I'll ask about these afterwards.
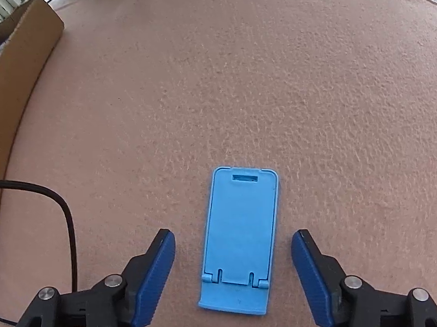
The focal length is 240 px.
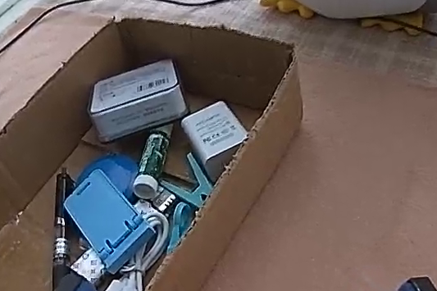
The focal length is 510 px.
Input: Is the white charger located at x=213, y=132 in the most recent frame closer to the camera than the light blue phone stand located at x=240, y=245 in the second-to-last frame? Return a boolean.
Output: False
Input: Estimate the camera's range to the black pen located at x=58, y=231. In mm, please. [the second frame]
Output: 317
